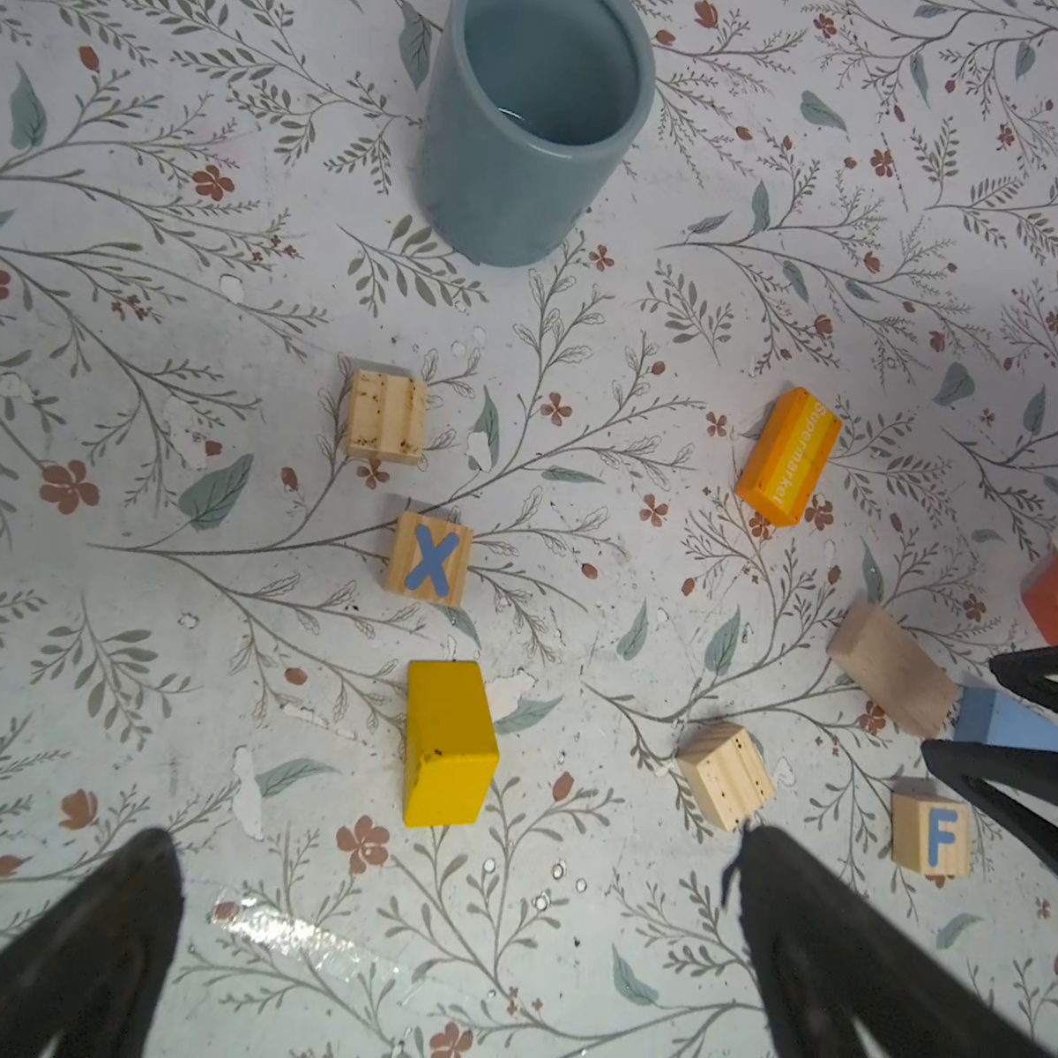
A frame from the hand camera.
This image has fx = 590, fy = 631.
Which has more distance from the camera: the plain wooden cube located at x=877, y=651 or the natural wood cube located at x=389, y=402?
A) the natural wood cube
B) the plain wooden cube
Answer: B)
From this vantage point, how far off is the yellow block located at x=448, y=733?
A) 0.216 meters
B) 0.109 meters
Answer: A)
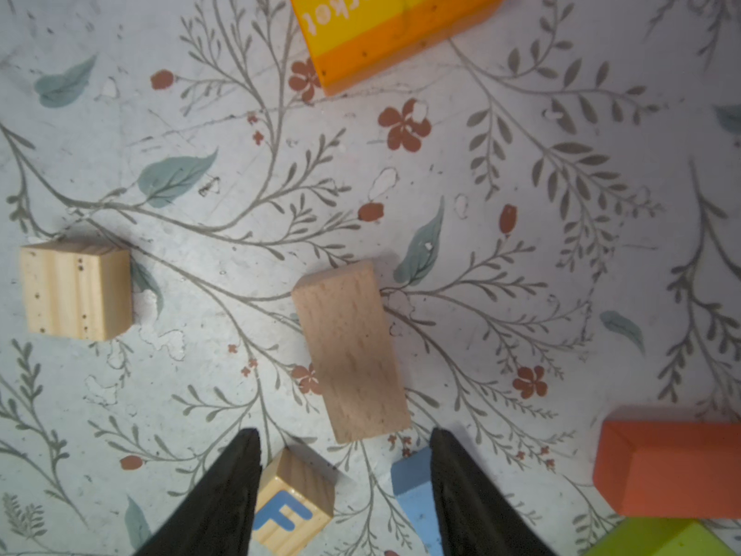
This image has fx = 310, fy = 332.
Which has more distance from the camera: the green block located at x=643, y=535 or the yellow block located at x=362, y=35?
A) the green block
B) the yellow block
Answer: A)
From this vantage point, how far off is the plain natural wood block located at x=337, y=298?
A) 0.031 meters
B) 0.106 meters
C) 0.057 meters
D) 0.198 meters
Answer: B)
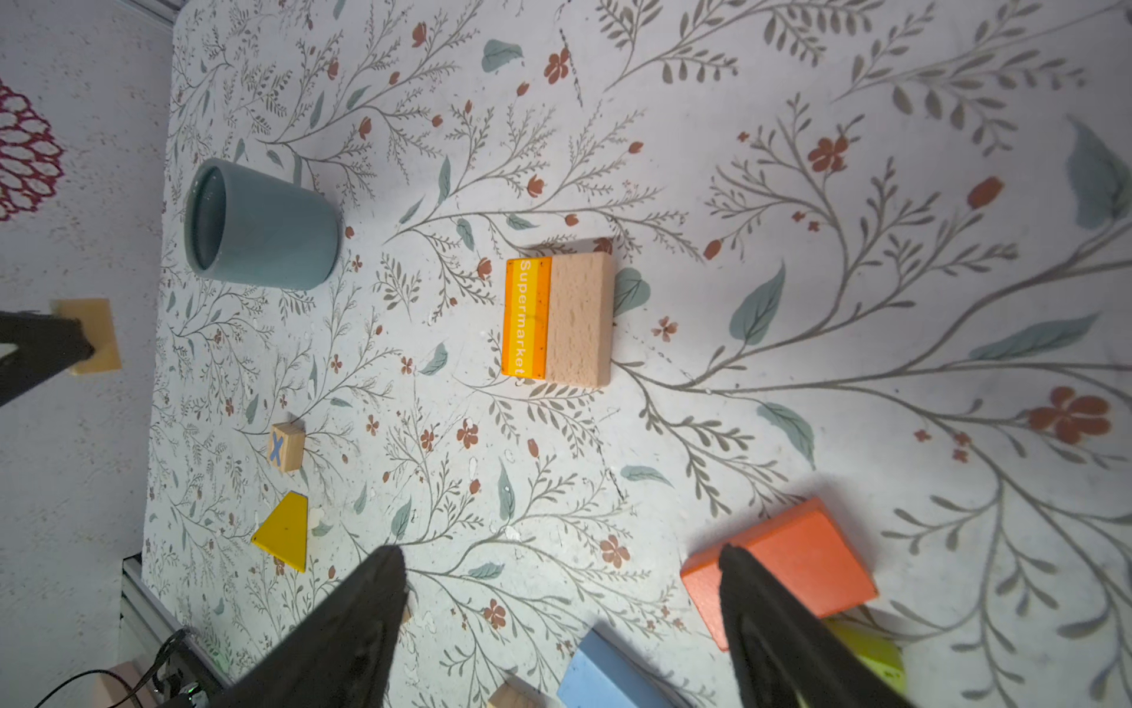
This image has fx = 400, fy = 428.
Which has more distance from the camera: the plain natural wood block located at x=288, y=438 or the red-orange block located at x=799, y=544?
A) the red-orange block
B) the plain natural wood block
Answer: B)
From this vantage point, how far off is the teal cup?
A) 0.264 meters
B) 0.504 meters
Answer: A)
